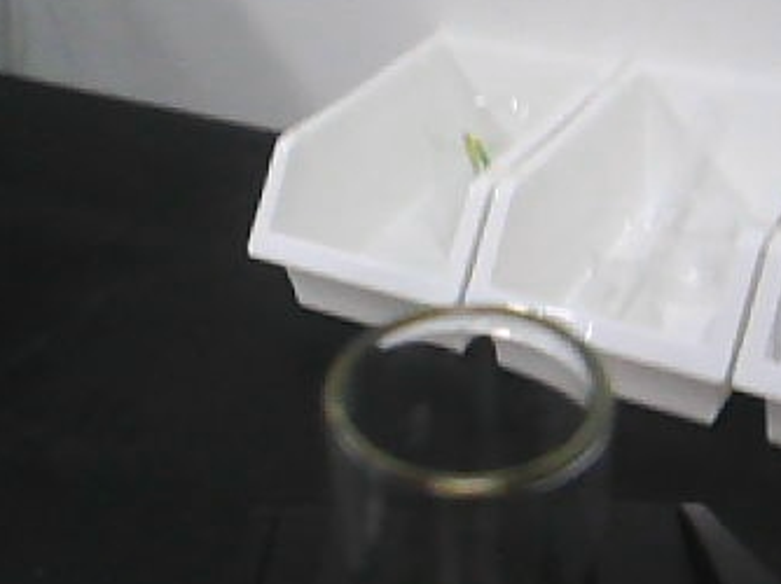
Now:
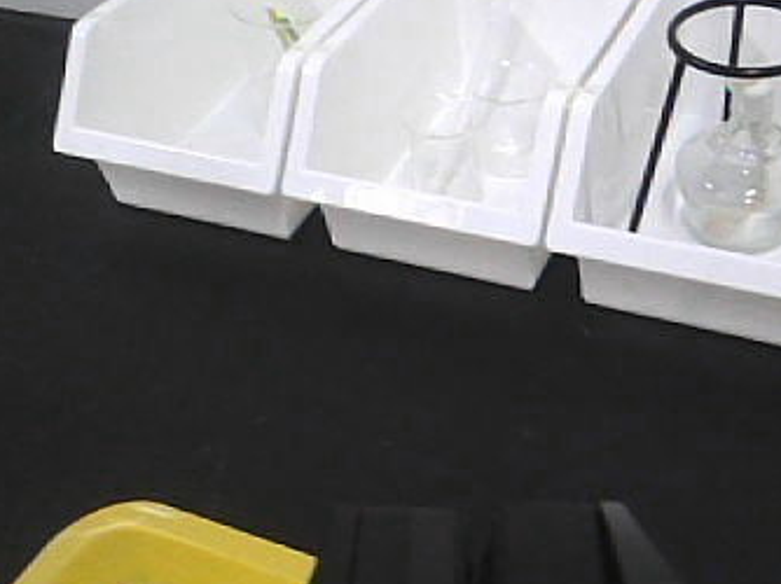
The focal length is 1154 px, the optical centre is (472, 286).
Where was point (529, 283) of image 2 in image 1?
[709, 419]
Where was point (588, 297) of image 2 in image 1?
[773, 440]
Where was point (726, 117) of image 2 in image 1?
out of view
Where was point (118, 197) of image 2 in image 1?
[301, 301]
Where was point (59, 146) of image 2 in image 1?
[253, 249]
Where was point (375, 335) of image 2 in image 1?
hidden
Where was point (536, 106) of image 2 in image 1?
[721, 241]
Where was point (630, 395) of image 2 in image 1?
out of view
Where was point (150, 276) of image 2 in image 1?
[327, 381]
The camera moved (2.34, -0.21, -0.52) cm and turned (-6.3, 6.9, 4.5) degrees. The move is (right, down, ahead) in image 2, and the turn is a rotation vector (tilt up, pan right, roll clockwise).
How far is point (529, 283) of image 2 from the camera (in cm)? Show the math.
In image 1: (709, 419)
Lens distortion: small
With the camera's turn undone = (709, 419) rotated by (6.3, -6.9, -4.5) degrees = (571, 277)
Shift in x = 571 - 529 = 42 px
Pixels from centre = 571 - 472 = 99 px
Depth = (focal length · move right - pixels from centre · move ahead) / shift = (1154 · 2.34 - 99 · (-0.52)) / 42 = (2700.36 - (-51.48)) / 42 = 2751.84 / 42 = 65.5 cm
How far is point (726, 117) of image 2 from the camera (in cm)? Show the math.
In image 1: out of view, so can't triangulate
Estimated depth ≈ 63.1 cm
